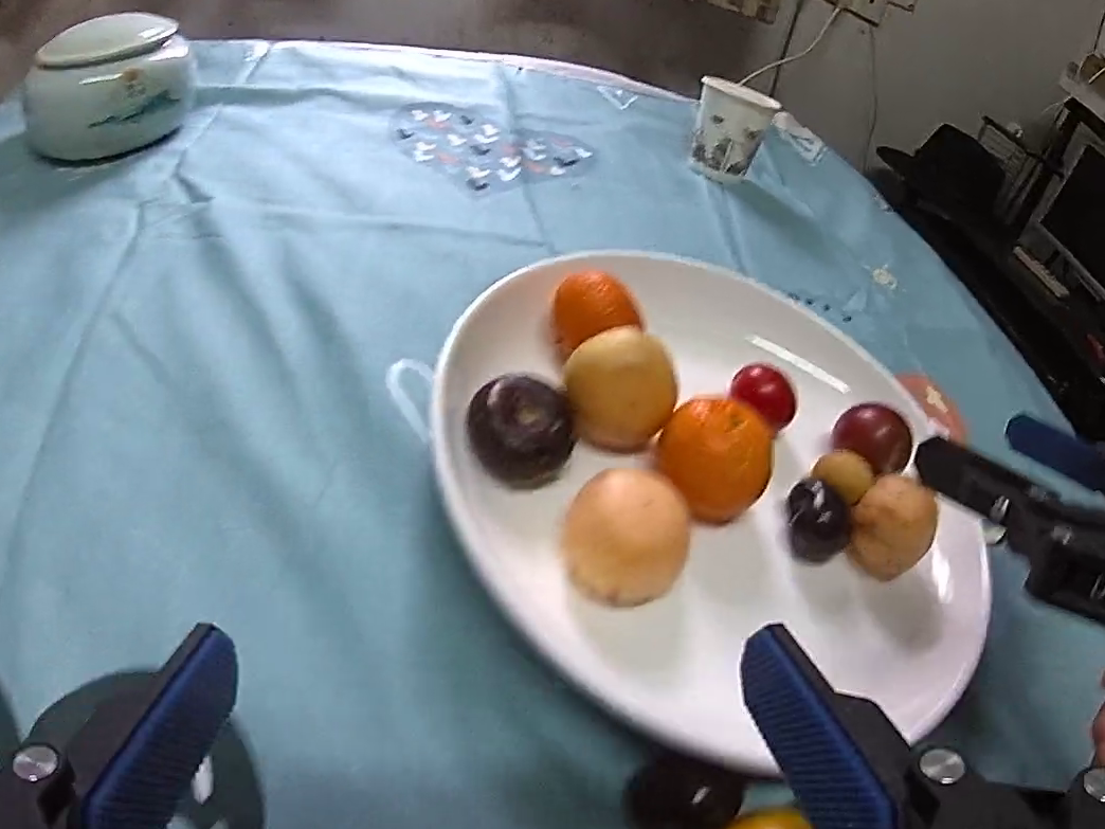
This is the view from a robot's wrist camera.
Question: What's the depth to the small tan fruit located at (625,525) in mm?
Answer: 201 millimetres

Question: Looking at the picture, what's the actual width of the small tan fruit located at (625,525) in mm?
Answer: 42 millimetres

Question: Depth of the teal cloth from the viewer in mm?
Answer: 232 millimetres

Question: In this picture, how far from the camera is the white plate in mm?
Answer: 201 millimetres

